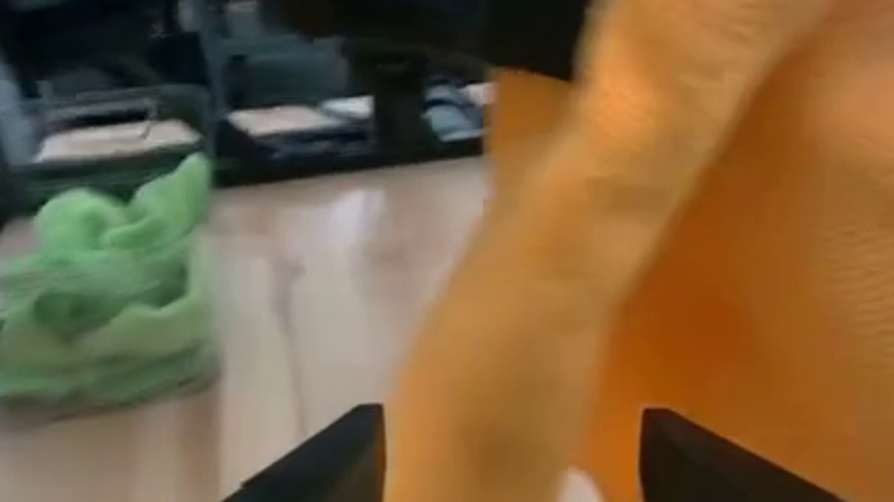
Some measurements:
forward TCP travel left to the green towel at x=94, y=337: 0.248 metres.
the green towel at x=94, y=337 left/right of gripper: Left.
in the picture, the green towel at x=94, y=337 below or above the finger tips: Above.
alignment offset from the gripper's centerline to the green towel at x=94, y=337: Left 0.206 metres / down 0.088 metres.
